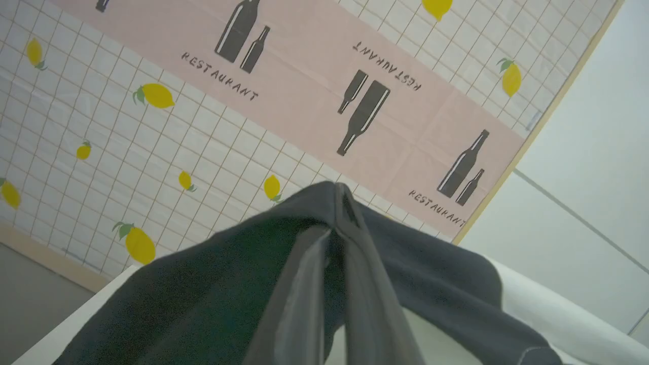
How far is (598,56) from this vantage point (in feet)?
1.943

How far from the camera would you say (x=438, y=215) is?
60.6 centimetres

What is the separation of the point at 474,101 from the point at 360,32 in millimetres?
293

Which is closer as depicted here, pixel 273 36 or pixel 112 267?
pixel 273 36

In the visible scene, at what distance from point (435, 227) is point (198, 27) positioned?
0.685 metres

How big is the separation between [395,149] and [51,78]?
755mm

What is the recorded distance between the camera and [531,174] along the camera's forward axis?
679 mm

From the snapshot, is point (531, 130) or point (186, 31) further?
point (531, 130)

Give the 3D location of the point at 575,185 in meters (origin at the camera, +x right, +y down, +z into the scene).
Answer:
(0.722, 0.033, 0.688)

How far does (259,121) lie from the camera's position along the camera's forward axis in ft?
1.779

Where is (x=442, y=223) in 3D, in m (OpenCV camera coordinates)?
(0.293, 0.120, 0.611)

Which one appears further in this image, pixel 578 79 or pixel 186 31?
pixel 578 79

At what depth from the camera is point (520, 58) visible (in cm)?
53.2

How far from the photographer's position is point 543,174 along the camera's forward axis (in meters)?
0.679

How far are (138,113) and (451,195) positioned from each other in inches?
28.52

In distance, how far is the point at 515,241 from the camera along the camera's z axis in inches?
28.64

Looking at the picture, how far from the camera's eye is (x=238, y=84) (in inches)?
20.65

